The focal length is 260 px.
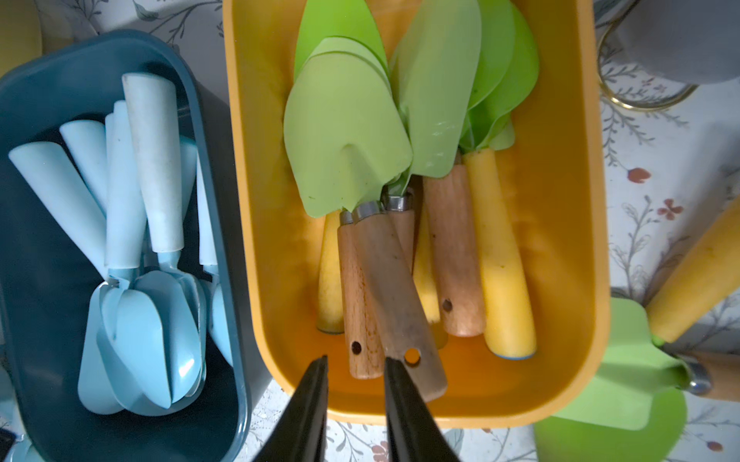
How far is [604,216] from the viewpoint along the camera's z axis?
0.107 m

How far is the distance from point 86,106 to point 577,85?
0.302 metres

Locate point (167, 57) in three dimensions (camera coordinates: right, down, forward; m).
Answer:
(-0.102, -0.084, 0.138)

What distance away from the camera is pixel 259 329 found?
0.134 metres

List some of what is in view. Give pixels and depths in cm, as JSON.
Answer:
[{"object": "yellow box", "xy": [568, 200], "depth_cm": 12.0}, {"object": "green shovels", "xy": [347, 131], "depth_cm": 14.5}]

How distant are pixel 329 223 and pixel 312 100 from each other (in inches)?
2.81

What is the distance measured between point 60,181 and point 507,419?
0.297m

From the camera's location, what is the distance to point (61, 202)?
0.569 feet

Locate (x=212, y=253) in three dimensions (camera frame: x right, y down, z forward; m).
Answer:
(-0.100, 0.017, 0.177)

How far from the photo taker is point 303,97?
0.489 feet

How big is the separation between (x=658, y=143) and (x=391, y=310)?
19.2cm

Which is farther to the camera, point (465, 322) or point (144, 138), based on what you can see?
point (144, 138)

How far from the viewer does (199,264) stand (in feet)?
0.639

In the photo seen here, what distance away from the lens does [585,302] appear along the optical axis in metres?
0.114

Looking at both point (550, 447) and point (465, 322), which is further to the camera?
point (550, 447)

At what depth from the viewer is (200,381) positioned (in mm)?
185

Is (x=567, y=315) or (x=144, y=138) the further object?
(x=144, y=138)

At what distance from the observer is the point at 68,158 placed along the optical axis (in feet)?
0.599
